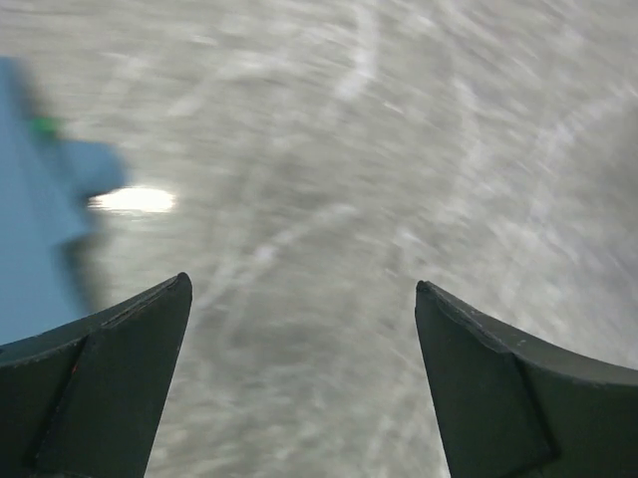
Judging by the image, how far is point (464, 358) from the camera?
0.329ft

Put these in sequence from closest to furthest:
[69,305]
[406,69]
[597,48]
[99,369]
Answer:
[99,369], [69,305], [406,69], [597,48]

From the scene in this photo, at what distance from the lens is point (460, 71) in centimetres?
40.0

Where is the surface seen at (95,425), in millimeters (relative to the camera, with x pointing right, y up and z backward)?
(-50, -42, -87)

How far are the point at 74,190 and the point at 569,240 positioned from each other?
49.8cm

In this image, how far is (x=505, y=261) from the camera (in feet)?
1.368

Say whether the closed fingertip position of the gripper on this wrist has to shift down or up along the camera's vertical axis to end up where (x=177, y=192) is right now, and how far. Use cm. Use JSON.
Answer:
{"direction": "up", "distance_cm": 5.6}

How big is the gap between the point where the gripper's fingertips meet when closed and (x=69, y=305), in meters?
0.171

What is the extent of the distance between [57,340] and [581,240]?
0.528 meters

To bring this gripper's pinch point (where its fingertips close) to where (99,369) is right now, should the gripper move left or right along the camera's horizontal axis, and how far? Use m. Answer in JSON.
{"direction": "left", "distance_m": 0.044}

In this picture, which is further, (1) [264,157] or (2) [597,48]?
(2) [597,48]

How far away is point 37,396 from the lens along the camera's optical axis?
6.9 cm

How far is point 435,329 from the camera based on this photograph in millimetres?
126

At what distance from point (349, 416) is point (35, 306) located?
26.0cm

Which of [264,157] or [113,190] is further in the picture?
[264,157]

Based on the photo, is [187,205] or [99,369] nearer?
[99,369]

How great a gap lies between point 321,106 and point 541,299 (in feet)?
1.058

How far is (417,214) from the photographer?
37.9 cm

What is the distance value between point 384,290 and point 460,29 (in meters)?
0.282

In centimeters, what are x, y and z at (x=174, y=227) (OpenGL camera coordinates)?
(-11.0, 1.1, -30.1)

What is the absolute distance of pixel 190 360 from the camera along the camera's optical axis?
304 mm

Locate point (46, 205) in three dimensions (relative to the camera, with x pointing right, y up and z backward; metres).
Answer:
(-0.166, 0.022, -0.237)

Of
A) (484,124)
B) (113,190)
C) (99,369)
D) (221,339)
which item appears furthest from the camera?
(484,124)

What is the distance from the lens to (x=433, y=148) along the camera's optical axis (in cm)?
38.7

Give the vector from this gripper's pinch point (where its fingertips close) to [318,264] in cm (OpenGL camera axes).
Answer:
(0.7, -0.2, -19.3)

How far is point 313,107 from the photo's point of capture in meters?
0.343

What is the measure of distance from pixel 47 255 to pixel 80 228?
0.024m
